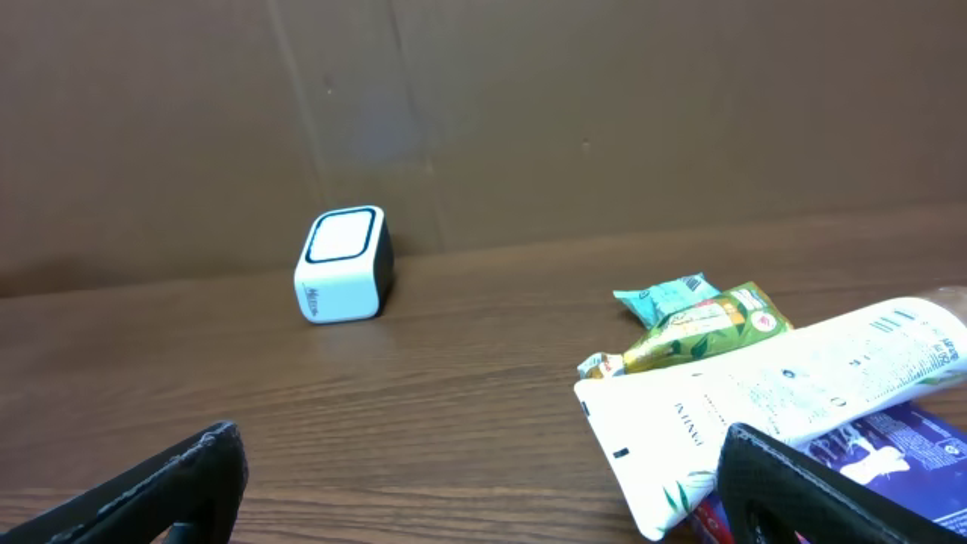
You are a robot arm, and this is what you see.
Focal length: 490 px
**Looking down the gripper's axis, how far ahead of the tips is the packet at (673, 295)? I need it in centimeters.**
29.5

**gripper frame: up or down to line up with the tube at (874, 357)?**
down

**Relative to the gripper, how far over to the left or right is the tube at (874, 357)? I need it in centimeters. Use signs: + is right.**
19.0

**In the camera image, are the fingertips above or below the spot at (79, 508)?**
above

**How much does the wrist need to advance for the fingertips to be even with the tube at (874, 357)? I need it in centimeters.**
12.6

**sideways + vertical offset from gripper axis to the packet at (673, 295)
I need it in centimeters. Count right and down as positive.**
[16.1, 11.9]

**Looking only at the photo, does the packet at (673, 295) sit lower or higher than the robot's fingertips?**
higher

